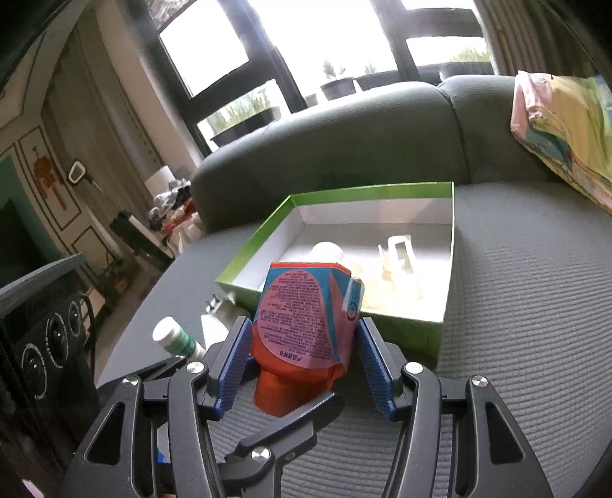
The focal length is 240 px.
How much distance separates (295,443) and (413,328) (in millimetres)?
119

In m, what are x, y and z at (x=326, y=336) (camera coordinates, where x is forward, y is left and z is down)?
(0.100, -0.009, 0.033)

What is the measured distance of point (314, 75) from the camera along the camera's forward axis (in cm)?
92.6

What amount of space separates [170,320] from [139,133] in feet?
4.842

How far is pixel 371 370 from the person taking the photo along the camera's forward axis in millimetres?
88

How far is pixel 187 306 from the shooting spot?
410mm

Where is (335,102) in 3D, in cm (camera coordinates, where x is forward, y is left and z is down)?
(48.1, -7.6, -39.1)

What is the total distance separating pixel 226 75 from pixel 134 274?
207.0 cm

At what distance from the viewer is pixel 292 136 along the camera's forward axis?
0.497 meters

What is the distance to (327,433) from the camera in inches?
6.53

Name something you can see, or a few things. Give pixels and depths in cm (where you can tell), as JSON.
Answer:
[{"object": "bottle", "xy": [173, 336], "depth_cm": 24.7}, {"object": "dial case", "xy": [45, 345]}, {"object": "pouch", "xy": [306, 329], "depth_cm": 10.3}]

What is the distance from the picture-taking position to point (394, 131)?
40.4cm

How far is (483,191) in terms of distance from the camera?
31.4 cm

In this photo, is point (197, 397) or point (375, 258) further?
point (375, 258)

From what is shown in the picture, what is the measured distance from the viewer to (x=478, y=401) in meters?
0.051

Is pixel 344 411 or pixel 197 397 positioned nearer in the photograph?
pixel 197 397

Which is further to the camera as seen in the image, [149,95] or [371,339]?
[149,95]

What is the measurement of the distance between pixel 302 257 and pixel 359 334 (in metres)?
0.274
